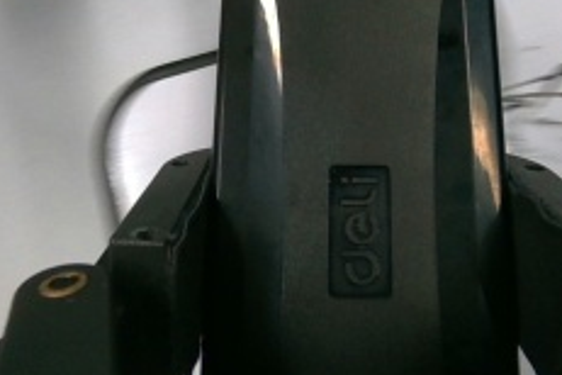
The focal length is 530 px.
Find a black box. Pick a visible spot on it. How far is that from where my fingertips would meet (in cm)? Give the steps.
Where the fingertips would meet: pixel (337, 179), depth ≈ 11.2 cm
Black box: pixel (353, 186), depth ≈ 7.8 cm
Ahead = object depth - fingertip depth = 7.8 - 11.2 = -3.4 cm
Right of the fingertips ≈ 0.0 cm
Down from the fingertips ≈ -0.1 cm
Total distance = sqrt(ahead^2 + right^2 + down^2) = sqrt((-3.4)^2 + 0.0^2 + (-0.1)^2) = 3.4 cm
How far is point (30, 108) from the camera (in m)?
0.12
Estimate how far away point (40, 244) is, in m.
0.12
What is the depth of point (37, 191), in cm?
12.1
